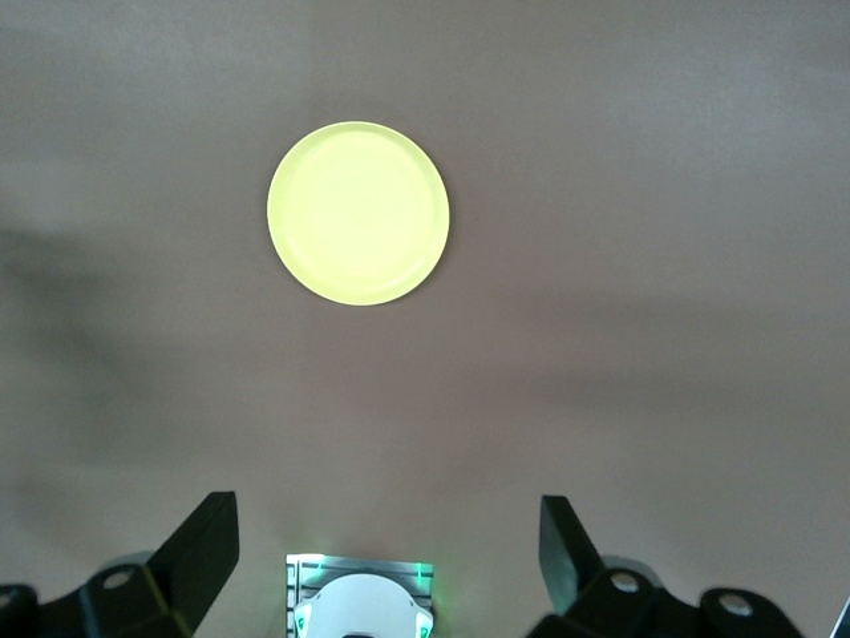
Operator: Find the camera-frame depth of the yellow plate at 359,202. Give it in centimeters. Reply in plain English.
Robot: From the look of it, the yellow plate at 359,202 is 53.2 centimeters from the camera.
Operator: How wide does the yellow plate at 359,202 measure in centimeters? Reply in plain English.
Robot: The breadth of the yellow plate at 359,202 is about 18.5 centimeters.
